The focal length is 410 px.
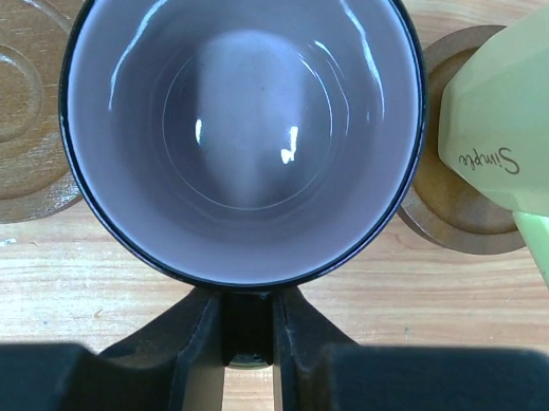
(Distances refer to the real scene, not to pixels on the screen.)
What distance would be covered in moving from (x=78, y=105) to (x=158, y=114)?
3.1 centimetres

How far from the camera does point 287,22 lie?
0.400 feet

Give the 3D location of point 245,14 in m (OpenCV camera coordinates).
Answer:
(-0.008, -0.055, 0.120)

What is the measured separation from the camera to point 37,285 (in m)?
0.18

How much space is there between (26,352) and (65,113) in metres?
0.08

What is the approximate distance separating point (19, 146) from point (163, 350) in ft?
0.47

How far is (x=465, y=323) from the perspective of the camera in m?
0.21

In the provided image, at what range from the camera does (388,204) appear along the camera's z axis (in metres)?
0.10

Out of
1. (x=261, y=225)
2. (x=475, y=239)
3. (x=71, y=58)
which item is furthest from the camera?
(x=475, y=239)

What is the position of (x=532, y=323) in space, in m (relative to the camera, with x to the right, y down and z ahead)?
(0.139, 0.064, 0.218)

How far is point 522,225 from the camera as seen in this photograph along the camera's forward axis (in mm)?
167

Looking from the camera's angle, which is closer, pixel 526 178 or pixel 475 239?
pixel 526 178

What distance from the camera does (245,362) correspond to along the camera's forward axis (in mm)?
121

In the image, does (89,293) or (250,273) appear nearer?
(250,273)

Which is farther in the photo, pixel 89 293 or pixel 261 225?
pixel 89 293

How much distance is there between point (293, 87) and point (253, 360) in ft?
0.28

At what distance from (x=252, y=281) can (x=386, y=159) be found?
0.05 meters

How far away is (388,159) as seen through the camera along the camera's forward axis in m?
0.11

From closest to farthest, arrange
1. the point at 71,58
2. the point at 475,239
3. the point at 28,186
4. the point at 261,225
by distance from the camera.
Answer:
1. the point at 71,58
2. the point at 261,225
3. the point at 28,186
4. the point at 475,239

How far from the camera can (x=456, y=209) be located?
19.9 cm

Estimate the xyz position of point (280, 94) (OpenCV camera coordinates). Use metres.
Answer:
(0.002, -0.036, 0.134)

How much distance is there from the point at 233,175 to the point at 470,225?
128mm

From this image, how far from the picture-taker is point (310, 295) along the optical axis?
0.20m
